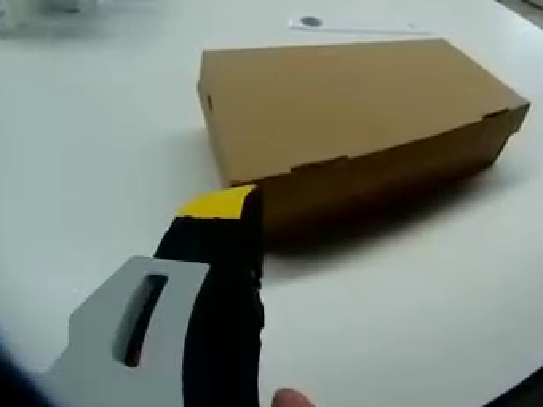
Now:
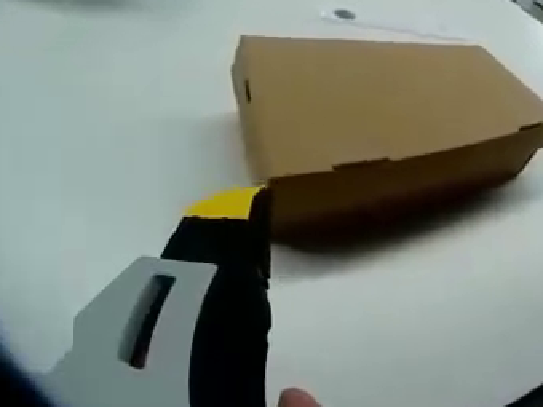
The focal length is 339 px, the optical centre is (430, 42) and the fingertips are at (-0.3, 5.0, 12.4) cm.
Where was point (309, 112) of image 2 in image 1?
[270, 118]
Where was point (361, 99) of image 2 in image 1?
[322, 101]
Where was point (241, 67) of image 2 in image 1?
[205, 82]
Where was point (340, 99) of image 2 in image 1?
[302, 103]
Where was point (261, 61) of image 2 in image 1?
[222, 74]
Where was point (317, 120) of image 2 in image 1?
[277, 125]
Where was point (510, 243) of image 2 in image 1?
[490, 233]
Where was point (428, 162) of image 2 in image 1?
[394, 156]
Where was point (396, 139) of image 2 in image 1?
[358, 137]
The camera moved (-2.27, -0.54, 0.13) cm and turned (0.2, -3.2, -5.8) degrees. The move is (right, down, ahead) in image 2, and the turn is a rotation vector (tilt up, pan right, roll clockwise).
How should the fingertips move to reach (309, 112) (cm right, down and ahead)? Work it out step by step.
Same point in image 1: (270, 118)
Lens distortion: too large to triangulate
Depth ≈ 22.0 cm
Right of the camera ≈ -8.4 cm
Down from the camera ≈ 4.9 cm
From the fingertips = (right, down, depth) − fingertips = (-8.4, 4.9, 22.0) − (-0.3, 5.0, 12.4) = (-8.1, -0.1, 9.6) cm
Would closing now pinch that exact spot? no
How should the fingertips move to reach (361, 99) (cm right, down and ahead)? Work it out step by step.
Same point in image 1: (322, 101)
Lens distortion: too large to triangulate
Depth ≈ 25.6 cm
Right of the camera ≈ -5.4 cm
Down from the camera ≈ 4.4 cm
From the fingertips = (right, down, depth) − fingertips = (-5.4, 4.4, 25.6) − (-0.3, 5.0, 12.4) = (-5.1, -0.6, 13.2) cm
Would closing now pinch that exact spot? no
